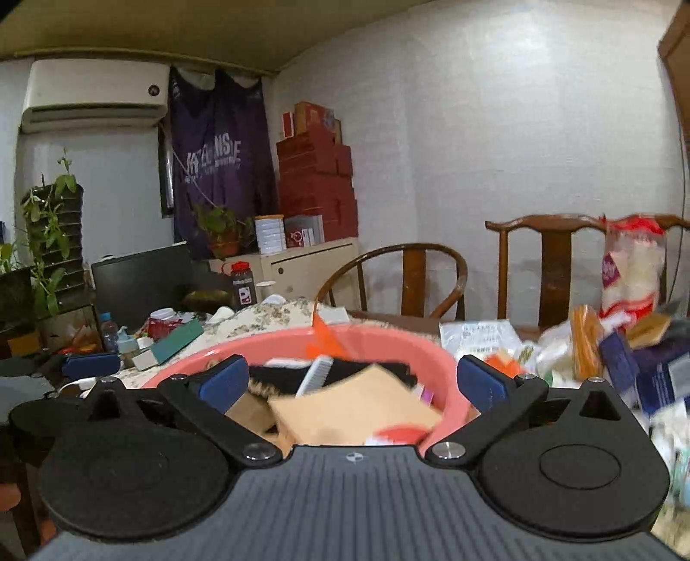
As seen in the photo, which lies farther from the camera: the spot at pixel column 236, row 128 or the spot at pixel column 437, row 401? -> The spot at pixel column 236, row 128 lies farther out.
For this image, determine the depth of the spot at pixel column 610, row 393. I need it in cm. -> Approximately 6.7 centimeters.
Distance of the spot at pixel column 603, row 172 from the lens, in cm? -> It's roughly 99.9 centimeters from the lens.
